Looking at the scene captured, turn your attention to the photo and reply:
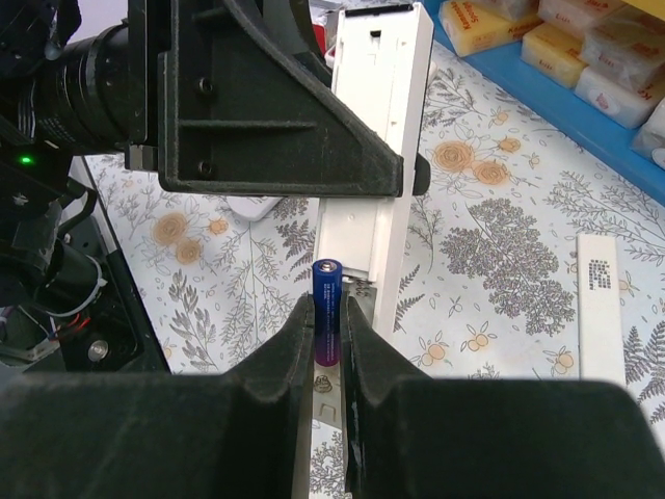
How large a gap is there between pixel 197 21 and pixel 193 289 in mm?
287

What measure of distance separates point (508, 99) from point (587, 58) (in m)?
0.076

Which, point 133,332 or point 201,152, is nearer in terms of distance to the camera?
point 201,152

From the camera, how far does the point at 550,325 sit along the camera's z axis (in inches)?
12.43

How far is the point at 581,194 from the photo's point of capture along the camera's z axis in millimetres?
362

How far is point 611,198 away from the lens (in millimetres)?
355

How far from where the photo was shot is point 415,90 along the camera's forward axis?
134mm

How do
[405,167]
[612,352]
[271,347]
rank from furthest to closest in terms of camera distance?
[612,352] → [405,167] → [271,347]

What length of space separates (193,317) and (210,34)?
281 millimetres

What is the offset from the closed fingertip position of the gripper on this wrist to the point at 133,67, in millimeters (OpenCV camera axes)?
(-73, -89, 1)

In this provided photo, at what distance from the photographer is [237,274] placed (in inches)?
15.37

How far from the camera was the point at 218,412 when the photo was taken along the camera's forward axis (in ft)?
0.127

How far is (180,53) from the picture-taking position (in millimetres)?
140

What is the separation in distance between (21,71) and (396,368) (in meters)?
0.208

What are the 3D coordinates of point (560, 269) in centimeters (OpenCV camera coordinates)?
(18.8, 1.3, 33.5)

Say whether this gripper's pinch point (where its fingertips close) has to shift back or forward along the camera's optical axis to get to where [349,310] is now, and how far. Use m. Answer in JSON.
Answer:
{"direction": "back", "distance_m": 0.020}

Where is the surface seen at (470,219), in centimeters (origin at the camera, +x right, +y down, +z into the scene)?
(12.5, -3.1, 37.1)

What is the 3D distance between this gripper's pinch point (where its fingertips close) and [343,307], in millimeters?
17

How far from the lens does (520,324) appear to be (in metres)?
0.321

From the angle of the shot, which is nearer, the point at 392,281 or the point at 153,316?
the point at 392,281

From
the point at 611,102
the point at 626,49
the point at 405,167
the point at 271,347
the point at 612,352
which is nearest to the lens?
the point at 271,347

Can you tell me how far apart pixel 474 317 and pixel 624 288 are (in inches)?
4.68

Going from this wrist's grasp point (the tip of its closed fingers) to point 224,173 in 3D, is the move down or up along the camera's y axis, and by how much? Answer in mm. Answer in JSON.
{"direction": "up", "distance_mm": 50}

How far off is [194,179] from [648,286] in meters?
0.345

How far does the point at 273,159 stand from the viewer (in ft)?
0.477

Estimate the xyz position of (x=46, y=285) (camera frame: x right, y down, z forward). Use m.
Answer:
(-0.248, 0.027, 0.349)

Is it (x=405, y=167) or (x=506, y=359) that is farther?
(x=506, y=359)
